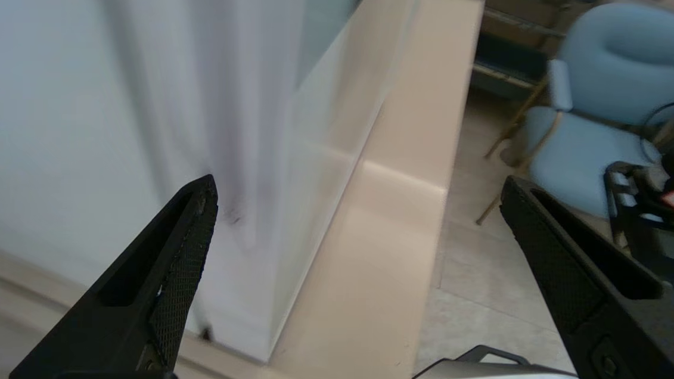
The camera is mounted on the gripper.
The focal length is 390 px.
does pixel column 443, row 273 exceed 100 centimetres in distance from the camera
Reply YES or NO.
YES
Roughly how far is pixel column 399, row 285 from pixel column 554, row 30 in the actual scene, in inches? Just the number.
86.2
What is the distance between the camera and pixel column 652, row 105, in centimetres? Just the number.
152.6
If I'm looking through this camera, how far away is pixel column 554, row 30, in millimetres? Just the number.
2041
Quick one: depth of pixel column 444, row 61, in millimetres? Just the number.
647
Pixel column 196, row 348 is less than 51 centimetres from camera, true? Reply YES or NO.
YES
